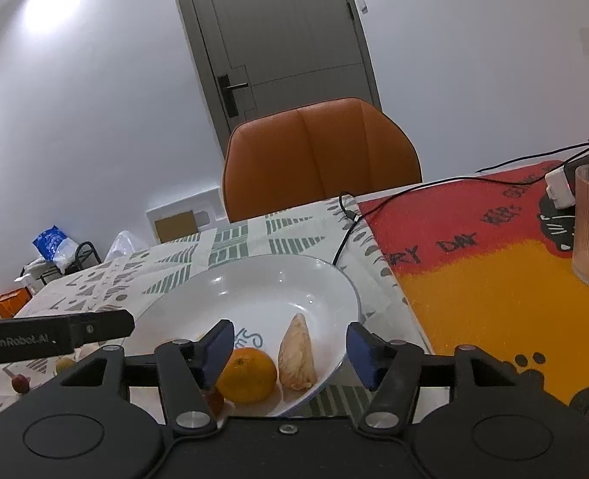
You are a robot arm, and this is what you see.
1. What is the depth value of the white plate near x=279, y=280, in m?
roughly 0.310m
2. Can you tell how far the pale peeled fruit near x=297, y=359 is from the camera, in m?
roughly 0.198m
3. Which is more close to camera, the spot at x=347, y=230 or the spot at x=170, y=314?
the spot at x=170, y=314
4. Camera distance of the spot at x=318, y=237, in m?
roughly 0.425m
5. is the spot at x=528, y=293 nearer to camera compared to the spot at x=165, y=77
Yes or no?
yes
6. the depth at the spot at x=457, y=146, in m?
roughly 1.020m
